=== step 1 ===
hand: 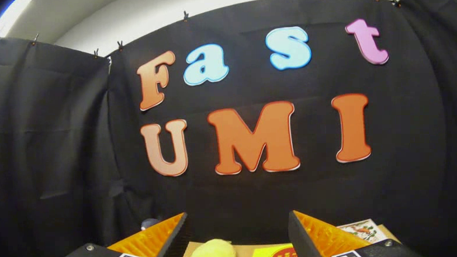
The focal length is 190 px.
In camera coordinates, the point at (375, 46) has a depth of 64.1 centimetres.
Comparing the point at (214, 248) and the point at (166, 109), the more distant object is the point at (166, 109).
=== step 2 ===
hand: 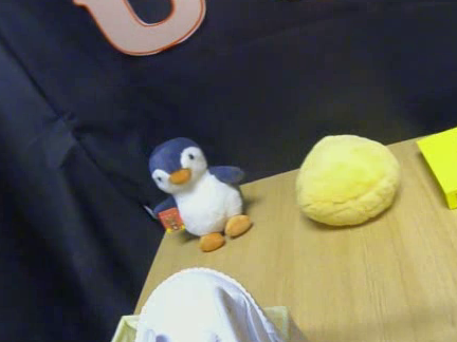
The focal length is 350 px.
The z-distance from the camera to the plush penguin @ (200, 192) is 59.0 centimetres.
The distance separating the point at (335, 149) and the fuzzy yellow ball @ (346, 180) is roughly 6.0 centimetres.
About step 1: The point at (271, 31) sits 79.7 centimetres from the camera.
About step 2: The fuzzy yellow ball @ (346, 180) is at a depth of 46.7 centimetres.
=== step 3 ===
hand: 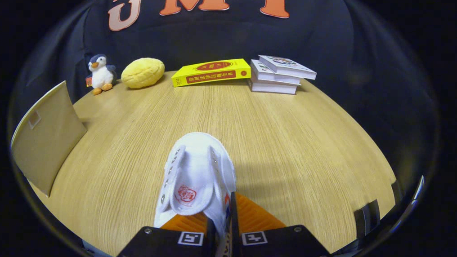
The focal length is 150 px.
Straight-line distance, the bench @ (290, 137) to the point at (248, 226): 24.0 centimetres.
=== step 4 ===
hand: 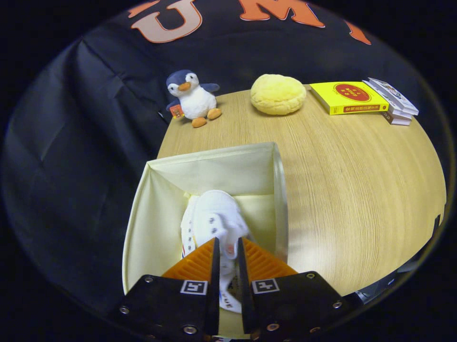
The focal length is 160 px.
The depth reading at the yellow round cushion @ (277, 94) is 34.2 centimetres.
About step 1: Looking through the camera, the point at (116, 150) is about 105.3 centimetres away.
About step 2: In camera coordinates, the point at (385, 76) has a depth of 63.2 centimetres.
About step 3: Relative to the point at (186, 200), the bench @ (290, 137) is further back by 17.4 centimetres.
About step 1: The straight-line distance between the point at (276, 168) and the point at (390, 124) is 57.1 centimetres.
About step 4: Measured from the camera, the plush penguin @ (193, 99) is 41.5 centimetres away.
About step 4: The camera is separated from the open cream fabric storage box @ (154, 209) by 23.8 centimetres.
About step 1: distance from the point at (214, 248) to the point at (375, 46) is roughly 123.3 centimetres
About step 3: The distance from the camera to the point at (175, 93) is 41.6 centimetres.
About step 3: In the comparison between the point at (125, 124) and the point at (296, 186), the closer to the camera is the point at (296, 186).
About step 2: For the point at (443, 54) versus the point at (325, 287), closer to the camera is the point at (325, 287).
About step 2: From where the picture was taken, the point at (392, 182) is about 46.4 centimetres away.
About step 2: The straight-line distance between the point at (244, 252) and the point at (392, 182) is 26.9 centimetres.
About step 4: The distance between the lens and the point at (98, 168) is 53.7 centimetres.
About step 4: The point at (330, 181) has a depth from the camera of 29.2 centimetres.
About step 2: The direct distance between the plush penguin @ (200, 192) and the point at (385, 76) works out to 45.0 centimetres.
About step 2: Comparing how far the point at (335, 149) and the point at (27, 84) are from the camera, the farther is the point at (27, 84).
